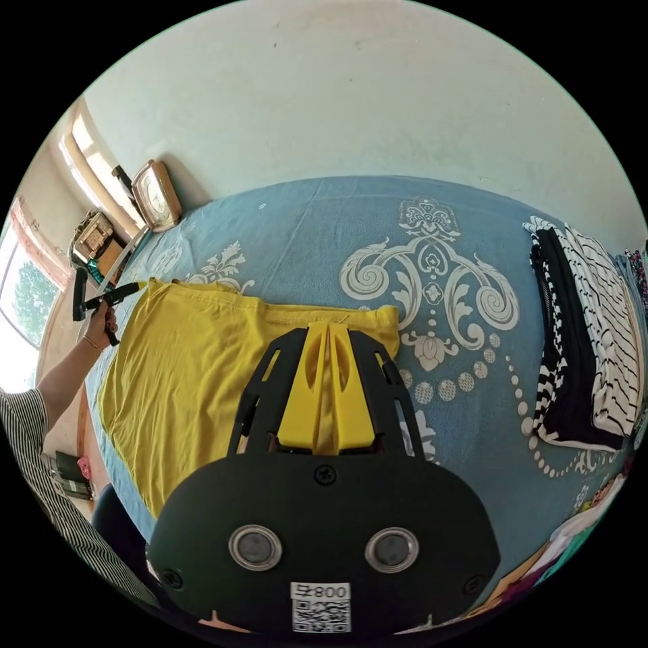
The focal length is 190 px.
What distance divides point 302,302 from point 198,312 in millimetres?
235

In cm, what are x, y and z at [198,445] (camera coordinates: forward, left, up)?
(21.9, 19.5, -17.8)

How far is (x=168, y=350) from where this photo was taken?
33.3cm

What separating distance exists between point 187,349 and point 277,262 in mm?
253

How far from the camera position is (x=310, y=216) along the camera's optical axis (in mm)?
413

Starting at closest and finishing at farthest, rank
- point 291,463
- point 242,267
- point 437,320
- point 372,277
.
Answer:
point 291,463 → point 437,320 → point 372,277 → point 242,267

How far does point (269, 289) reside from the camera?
1.123 feet

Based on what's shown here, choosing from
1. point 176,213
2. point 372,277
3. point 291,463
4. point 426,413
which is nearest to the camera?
point 291,463

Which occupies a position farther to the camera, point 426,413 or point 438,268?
point 438,268

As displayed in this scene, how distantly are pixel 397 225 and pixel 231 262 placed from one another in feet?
1.273

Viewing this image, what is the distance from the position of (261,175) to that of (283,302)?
606mm

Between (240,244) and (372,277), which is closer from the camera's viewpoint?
(372,277)

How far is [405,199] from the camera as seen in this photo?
1.215 ft

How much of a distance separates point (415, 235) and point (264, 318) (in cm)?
31.8

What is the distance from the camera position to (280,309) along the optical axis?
1.017ft

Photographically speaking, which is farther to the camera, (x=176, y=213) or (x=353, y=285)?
(x=176, y=213)

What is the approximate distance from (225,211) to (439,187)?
725 millimetres

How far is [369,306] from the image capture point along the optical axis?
27.7 centimetres

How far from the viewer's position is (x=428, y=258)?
289 millimetres

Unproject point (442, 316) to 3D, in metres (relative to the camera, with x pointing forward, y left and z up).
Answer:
(0.242, -0.166, 0.017)

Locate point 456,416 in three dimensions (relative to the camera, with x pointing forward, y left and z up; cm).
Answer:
(18.2, -15.7, -10.6)

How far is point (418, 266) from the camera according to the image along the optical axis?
286mm

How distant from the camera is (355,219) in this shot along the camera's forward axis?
1.217ft
